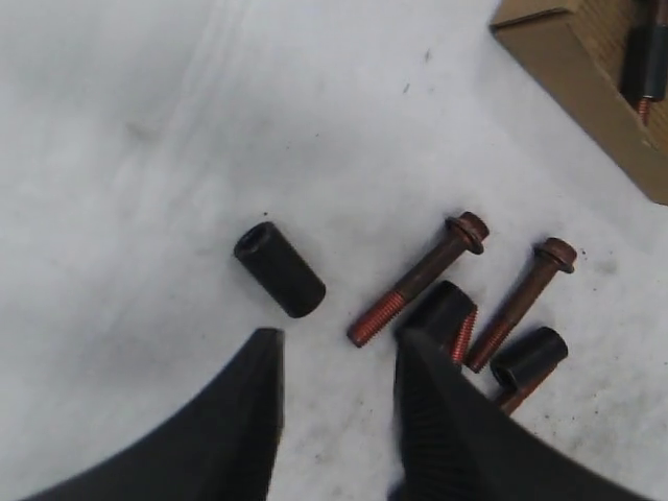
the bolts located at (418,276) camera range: 212 millimetres
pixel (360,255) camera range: 208 millimetres
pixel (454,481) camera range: 70 millimetres
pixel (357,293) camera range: 211 millimetres
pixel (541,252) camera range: 244 millimetres
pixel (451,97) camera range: 212 millimetres
